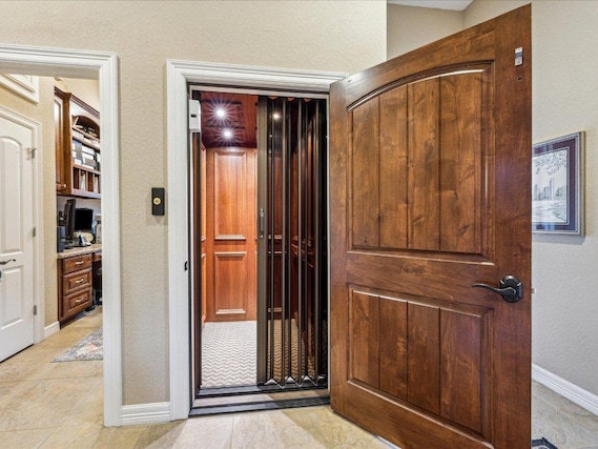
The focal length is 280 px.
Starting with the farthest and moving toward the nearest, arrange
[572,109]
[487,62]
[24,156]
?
[24,156]
[572,109]
[487,62]

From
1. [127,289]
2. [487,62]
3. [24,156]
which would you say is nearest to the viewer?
[487,62]

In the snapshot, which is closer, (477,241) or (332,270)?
(477,241)

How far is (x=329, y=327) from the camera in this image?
71.0 inches

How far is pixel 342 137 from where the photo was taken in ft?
5.55

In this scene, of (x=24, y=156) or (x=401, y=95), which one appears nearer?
(x=401, y=95)

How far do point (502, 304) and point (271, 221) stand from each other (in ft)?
4.49

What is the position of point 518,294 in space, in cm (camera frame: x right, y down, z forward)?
(90, 29, 121)

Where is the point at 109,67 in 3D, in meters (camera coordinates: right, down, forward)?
(-1.07, -0.88, 1.52)

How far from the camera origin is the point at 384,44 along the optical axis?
1843 millimetres

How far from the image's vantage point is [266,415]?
1.69m

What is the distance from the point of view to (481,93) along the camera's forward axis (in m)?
1.29

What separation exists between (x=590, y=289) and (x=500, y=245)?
1193 mm

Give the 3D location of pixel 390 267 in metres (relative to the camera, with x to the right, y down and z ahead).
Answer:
(0.48, 0.23, 1.52)

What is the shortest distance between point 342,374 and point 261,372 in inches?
24.4

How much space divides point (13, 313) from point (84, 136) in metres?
2.61

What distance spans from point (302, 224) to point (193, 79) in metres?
1.18

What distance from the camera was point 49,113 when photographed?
285 centimetres

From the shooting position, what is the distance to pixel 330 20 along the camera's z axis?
5.81 ft

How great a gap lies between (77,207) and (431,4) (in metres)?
4.92

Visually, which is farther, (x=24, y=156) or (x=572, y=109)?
(x=24, y=156)

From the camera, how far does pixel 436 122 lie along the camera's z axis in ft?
4.57

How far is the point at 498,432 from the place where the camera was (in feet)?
4.14
